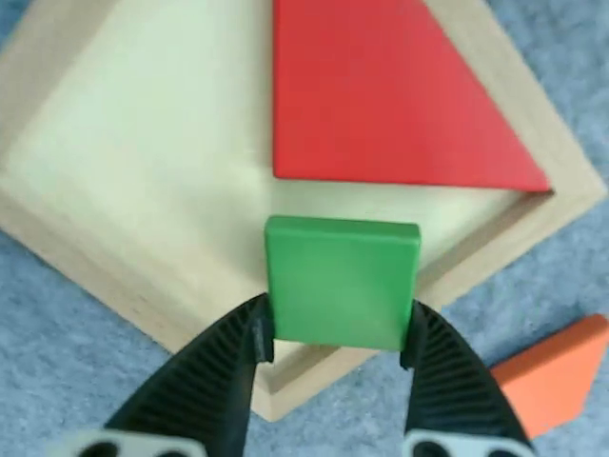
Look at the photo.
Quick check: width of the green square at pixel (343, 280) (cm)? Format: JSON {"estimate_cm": 3.5}
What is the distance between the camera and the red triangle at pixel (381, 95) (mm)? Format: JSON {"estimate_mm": 97}
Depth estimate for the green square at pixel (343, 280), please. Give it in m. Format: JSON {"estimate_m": 0.104}
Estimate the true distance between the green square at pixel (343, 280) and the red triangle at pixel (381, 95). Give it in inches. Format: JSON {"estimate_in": 1.7}
